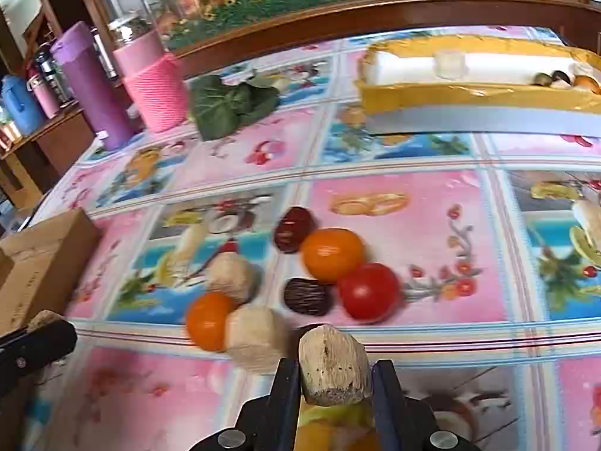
(1) Hey, quick question: would the tomato @ (368,292) be narrow enough for the gripper if the fingers open to 1.9 inches?
Solution: yes
(2) Toward the cardboard box @ (33,270): must the tomato @ (368,292) shift left or right in the frame?
Solution: left
(3) The tomato @ (368,292) is staying where it is; to get the cardboard box @ (33,270) there, must it go farther from the camera or closer to it?
Solution: closer
